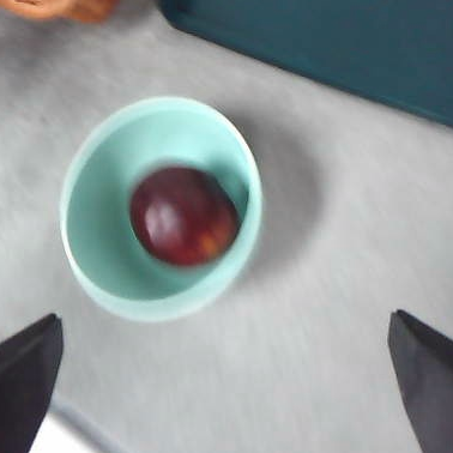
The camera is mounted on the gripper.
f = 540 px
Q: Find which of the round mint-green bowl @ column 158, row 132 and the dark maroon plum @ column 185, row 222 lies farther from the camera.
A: I think the round mint-green bowl.
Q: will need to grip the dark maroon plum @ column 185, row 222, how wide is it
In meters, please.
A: I'd say 0.055 m.
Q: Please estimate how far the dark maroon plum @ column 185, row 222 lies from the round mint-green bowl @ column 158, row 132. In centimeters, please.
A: Estimated: 7.4 cm.
